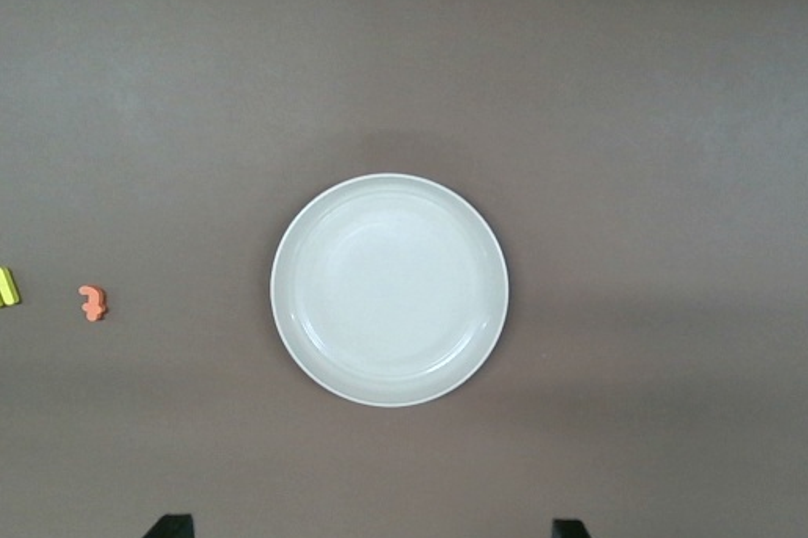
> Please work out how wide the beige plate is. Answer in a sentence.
I'd estimate 19.9 cm.
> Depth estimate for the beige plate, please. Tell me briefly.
Roughly 52.7 cm.
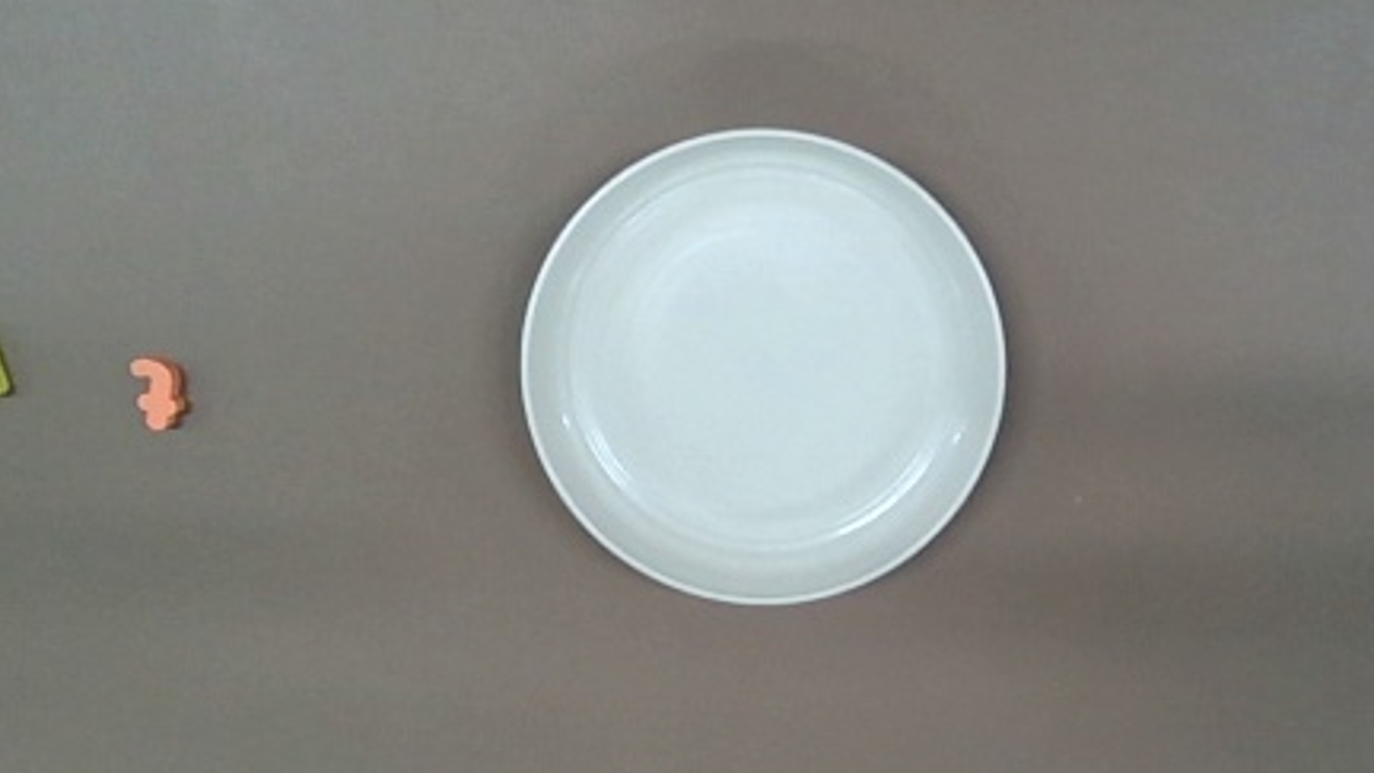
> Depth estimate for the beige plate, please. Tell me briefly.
Roughly 52.4 cm.
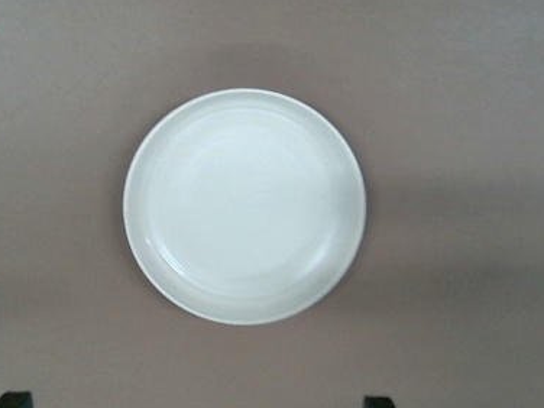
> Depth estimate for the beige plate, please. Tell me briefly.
Roughly 48.0 cm.
